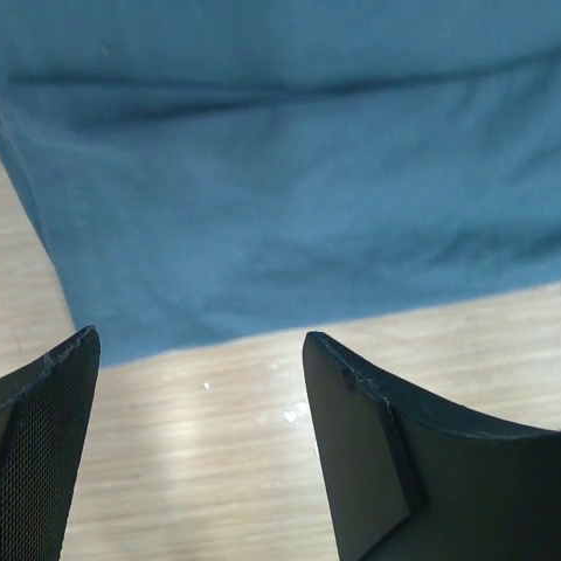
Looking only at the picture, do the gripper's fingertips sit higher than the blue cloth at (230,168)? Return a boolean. false
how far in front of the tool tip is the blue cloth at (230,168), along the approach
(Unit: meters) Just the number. 0.082
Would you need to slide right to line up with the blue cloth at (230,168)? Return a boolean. true
